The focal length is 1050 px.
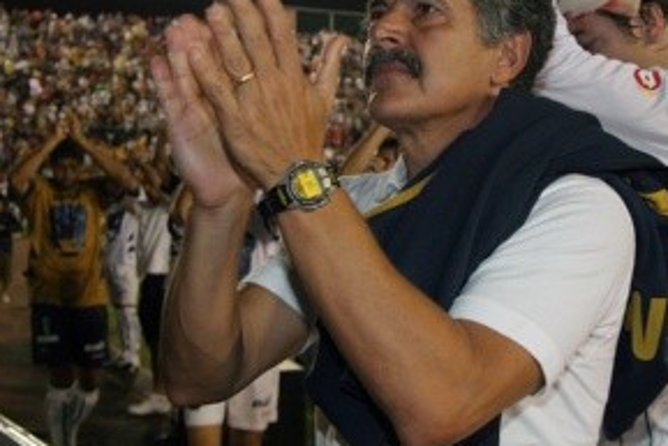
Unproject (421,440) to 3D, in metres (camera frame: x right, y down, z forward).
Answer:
(0.12, 0.29, 1.41)

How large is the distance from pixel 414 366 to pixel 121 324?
10162mm

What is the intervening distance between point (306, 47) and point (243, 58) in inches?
1354

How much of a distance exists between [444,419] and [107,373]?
402 inches

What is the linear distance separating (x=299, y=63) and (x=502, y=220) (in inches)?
15.1

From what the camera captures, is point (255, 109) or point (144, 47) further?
point (144, 47)

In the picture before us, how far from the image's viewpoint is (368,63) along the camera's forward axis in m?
1.87

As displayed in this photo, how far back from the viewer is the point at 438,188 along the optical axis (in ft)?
5.62

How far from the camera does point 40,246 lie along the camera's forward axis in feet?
26.6

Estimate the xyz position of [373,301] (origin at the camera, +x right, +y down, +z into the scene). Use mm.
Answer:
(52, 102, 1377)

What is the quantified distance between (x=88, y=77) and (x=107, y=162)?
83.6ft

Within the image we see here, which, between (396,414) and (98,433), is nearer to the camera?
(396,414)

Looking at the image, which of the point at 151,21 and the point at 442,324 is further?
the point at 151,21

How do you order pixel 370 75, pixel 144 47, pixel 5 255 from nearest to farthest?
pixel 370 75, pixel 5 255, pixel 144 47

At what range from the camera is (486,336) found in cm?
144

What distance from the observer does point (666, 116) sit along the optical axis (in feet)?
7.53

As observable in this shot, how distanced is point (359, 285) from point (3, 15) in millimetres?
33151

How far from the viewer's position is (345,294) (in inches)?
54.6

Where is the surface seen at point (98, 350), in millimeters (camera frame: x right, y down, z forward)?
(-1706, 919, 7969)

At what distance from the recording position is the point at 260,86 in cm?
150

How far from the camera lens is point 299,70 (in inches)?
58.9

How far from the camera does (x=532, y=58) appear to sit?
6.54 feet

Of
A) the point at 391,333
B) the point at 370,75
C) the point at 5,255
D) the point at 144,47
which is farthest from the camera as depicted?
the point at 144,47
